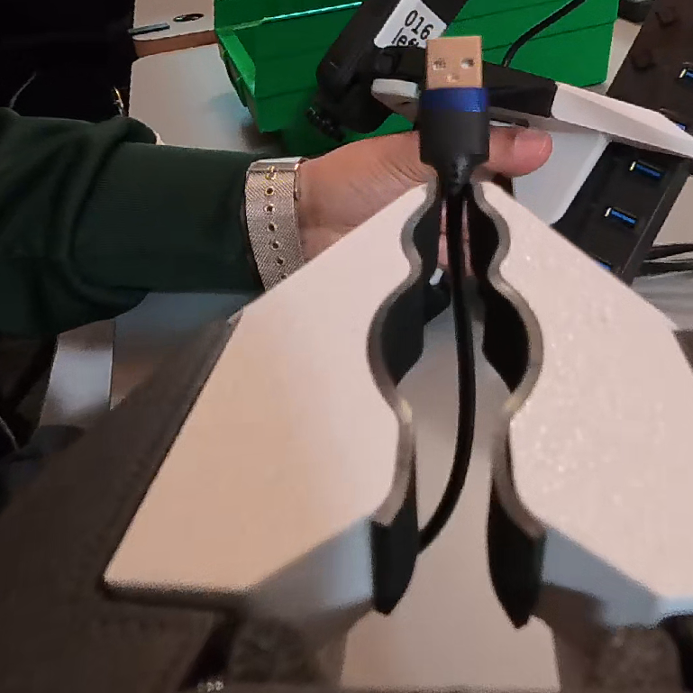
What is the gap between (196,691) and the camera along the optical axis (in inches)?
2.55

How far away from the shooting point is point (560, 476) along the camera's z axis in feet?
0.243

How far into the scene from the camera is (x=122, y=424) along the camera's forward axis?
8.6 cm

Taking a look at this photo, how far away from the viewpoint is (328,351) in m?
0.093

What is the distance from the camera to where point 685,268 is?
0.332 meters

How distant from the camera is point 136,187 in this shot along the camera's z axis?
35.0cm

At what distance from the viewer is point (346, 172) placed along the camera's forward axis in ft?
1.047
